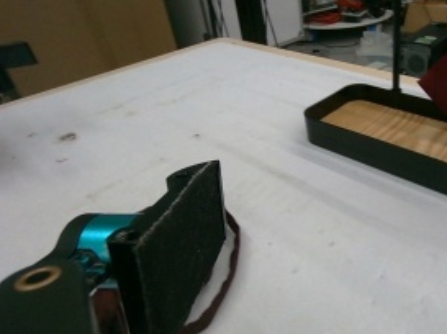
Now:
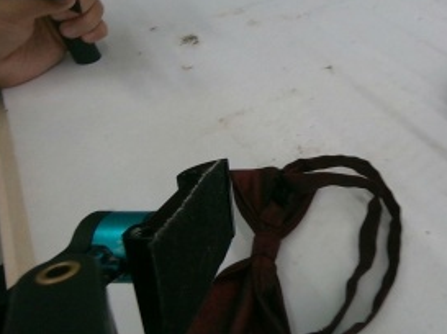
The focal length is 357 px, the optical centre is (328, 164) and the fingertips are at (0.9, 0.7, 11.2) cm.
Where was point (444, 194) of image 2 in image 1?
[286, 210]
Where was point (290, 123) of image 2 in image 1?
[155, 185]
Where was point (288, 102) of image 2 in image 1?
[156, 169]
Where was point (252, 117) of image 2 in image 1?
[120, 187]
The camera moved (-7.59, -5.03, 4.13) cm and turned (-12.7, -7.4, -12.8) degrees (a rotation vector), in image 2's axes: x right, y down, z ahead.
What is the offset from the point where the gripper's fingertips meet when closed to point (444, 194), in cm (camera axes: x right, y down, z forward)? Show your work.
Match in image 1: (286, 210)
Lens distortion: small
Without the rotation = (286, 210) rotated by (12.7, 7.4, 12.8) degrees = (332, 126)
Parallax in x = 332 - 444 = -112 px
Pixels from centre = 332 - 328 = 4 px
Depth = (focal length · move right - pixels from centre · move ahead) / parallax = (357 · (-7.59) - 4 · 4.13) / (-112) = (-2709.63 - 16.52) / (-112) = -2726.15 / (-112) = 24.3 cm
Right of the camera = (x - centre x) · depth / focal length = (444 - 328) · 24.3 / 357 = 7.9 cm
Down from the camera = (y - centre y) · depth / focal length = (194 - 164) · 24.3 / 357 = 2.0 cm
From the fingertips = (right, down, depth) - fingertips = (7.9, 2.0, 24.3) - (0.9, 0.7, 11.2) = (7.0, 1.3, 13.1) cm
Between the fingers? no
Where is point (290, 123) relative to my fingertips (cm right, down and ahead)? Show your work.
Match in image 1: (155, 185)
Lens distortion: small
Without the rotation = (155, 185) rotated by (12.7, 7.4, 12.8) degrees = (214, 74)
Parallax in x = 214 - 290 = -76 px
Pixels from centre = 214 - 328 = -114 px
Depth = (focal length · move right - pixels from centre · move ahead) / parallax = (357 · (-7.59) - (-114) · 4.13) / (-76) = (-2709.63 - (-470.82)) / (-76) = -2238.81 / (-76) = 29.5 cm
Right of the camera = (x - centre x) · depth / focal length = (290 - 328) · 29.5 / 357 = -3.1 cm
Down from the camera = (y - centre y) · depth / focal length = (123 - 164) · 29.5 / 357 = -3.4 cm
From the fingertips = (right, down, depth) - fingertips = (-3.1, -3.4, 29.5) - (0.9, 0.7, 11.2) = (-4.0, -4.1, 18.3) cm
Between the fingers? no
